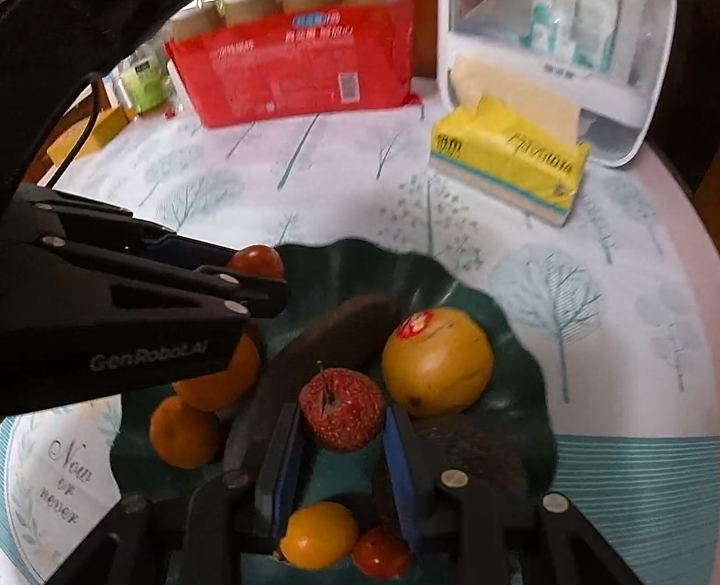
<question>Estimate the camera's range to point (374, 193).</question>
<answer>Point (374, 193) sits 286 millimeters from the camera.</answer>
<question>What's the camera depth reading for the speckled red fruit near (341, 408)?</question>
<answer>The range from the camera to the speckled red fruit near (341, 408) is 103 millimeters.</answer>
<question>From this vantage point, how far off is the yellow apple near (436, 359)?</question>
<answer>The camera is separated from the yellow apple near (436, 359) by 139 millimeters.</answer>
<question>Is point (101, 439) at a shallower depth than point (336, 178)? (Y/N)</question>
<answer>Y</answer>
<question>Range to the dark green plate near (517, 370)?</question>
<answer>From where the picture was taken, the dark green plate near (517, 370) is about 163 millimeters away.</answer>
